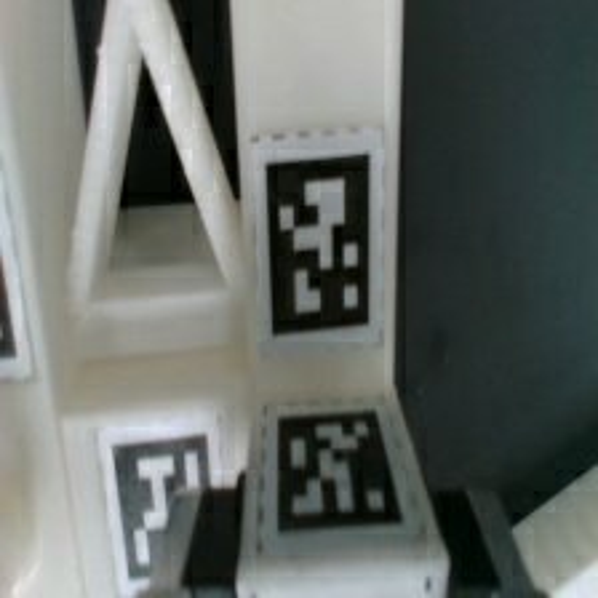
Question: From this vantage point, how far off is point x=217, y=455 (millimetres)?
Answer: about 85 millimetres

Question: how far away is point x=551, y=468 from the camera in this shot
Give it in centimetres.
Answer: about 22.1 centimetres

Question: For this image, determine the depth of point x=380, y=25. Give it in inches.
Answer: about 3.2 inches

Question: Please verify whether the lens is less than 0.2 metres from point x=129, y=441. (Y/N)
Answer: Y

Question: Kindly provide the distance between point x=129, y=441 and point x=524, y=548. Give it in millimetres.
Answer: about 208 millimetres

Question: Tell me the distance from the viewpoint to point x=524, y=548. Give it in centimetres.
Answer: about 21.8 centimetres

